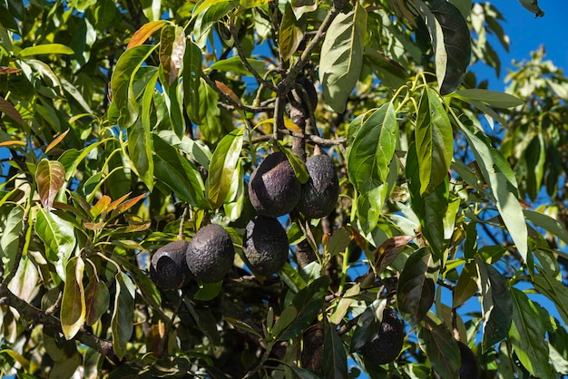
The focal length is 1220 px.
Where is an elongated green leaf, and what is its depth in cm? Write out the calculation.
Position in the image: (501, 188)
Edge pixels: (459, 122), (526, 255)
Size in the image = sqrt((526 - 459)^2 + (255 - 122)^2) = 149 px
True size: about 20.0 cm
Distance from the camera = focal length * true size / size in the image = 1220 * 20.0 / 149 = 163.8 cm
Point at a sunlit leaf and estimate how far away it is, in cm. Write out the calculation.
Position in the image: (73, 298)
Edge pixels: (70, 338), (75, 257)
Size in the image = sqrt((75 - 70)^2 + (338 - 257)^2) = 81 px
True size: about 11.5 cm
Distance from the camera = focal length * true size / size in the image = 1220 * 11.5 / 81 = 173.2 cm
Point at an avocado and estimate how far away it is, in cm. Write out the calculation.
Position in the image: (274, 187)
Edge pixels: (272, 217), (276, 152)
Size in the image = sqrt((276 - 272)^2 + (217 - 152)^2) = 65 px
True size: about 9.1 cm
Distance from the camera = focal length * true size / size in the image = 1220 * 9.1 / 65 = 170.8 cm
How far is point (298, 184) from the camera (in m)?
1.730
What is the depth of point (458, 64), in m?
1.569
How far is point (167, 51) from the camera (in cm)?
163.7
